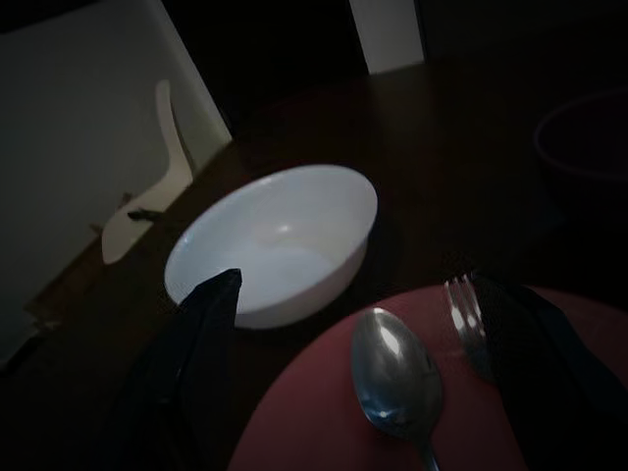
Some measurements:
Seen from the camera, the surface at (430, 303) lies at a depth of 198 mm.
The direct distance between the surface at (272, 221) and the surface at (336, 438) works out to 185 mm.
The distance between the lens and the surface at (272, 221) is 323 mm.
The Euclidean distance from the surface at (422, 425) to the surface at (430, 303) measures 58 mm.
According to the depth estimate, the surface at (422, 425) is 160 mm from the camera.
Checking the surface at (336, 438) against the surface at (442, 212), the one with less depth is the surface at (336, 438).
